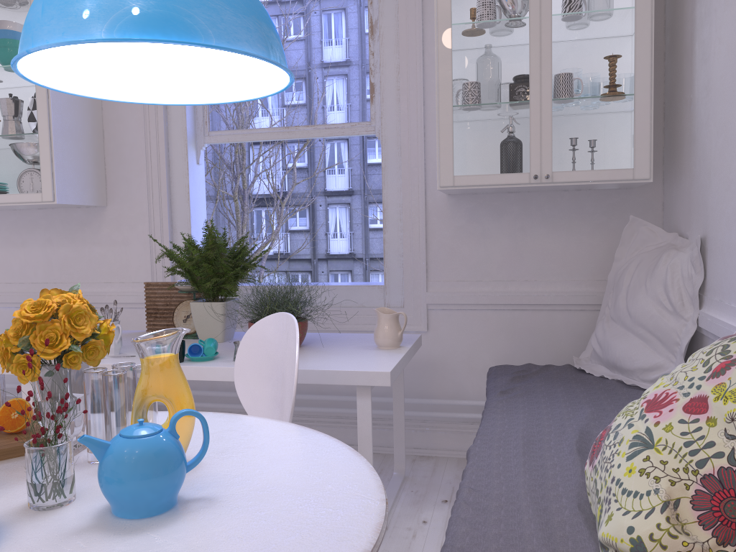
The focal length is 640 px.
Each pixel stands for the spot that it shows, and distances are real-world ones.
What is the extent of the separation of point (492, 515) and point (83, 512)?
0.79m

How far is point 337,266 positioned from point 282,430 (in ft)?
17.0

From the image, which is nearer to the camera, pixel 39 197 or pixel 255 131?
pixel 39 197

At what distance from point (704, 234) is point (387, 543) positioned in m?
1.52

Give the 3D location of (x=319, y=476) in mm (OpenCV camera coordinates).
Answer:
(-89, 368, 1171)

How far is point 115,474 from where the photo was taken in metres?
0.99

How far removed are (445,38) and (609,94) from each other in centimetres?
67

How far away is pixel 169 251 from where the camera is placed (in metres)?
2.59

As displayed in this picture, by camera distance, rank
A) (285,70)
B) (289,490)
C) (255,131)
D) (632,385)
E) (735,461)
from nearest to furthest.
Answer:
(735,461) < (289,490) < (285,70) < (632,385) < (255,131)

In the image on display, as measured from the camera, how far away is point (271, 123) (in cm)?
330

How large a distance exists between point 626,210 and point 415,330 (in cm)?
110

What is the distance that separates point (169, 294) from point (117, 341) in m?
0.57

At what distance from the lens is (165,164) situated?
329 centimetres

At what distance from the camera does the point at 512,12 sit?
2.49m

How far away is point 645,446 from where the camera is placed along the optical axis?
1055mm

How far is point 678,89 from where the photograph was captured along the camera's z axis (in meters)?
2.52

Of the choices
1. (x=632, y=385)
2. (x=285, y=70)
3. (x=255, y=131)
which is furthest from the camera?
(x=255, y=131)

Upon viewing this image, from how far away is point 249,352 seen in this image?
78.0 inches

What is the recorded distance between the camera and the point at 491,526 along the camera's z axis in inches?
50.3

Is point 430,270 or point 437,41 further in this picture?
point 430,270

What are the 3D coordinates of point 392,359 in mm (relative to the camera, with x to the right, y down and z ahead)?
(88, 296, 2250)

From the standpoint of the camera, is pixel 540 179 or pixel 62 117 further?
pixel 62 117

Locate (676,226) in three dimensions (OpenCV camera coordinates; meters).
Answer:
(1.24, -0.20, 2.57)
